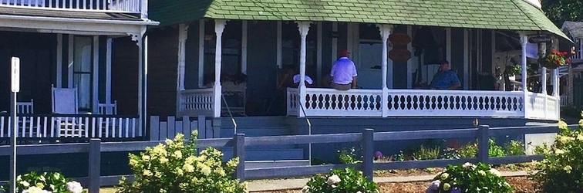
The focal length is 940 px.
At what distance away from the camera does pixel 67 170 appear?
18016mm

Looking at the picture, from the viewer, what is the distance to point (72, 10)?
18.5 m

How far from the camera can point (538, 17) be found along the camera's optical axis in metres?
22.3

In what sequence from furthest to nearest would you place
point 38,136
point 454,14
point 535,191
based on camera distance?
point 454,14, point 38,136, point 535,191

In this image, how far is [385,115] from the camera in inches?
795

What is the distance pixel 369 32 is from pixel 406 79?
1513 mm

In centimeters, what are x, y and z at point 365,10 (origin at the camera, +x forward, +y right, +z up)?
(2027, 161, 186)

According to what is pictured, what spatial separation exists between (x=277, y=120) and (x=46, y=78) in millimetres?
5054

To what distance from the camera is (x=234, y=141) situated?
12.7 meters

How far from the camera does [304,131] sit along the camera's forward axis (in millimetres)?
19562

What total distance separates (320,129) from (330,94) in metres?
0.76

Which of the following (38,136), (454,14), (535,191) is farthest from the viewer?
(454,14)

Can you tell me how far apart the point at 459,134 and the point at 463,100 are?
6641 millimetres

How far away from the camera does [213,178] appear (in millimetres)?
11023

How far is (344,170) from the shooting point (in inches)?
483

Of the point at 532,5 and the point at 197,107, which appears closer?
the point at 197,107

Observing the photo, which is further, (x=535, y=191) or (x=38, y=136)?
(x=38, y=136)

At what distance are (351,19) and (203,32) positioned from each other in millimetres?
3407

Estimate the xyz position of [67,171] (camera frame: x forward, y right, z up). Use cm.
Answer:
(1802, -430, -144)

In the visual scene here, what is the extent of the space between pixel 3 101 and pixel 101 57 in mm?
2325

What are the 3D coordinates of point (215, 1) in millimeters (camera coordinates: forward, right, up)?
(19125, -1548, 1926)

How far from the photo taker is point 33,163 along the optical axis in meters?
17.5

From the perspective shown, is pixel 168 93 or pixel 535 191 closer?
pixel 535 191
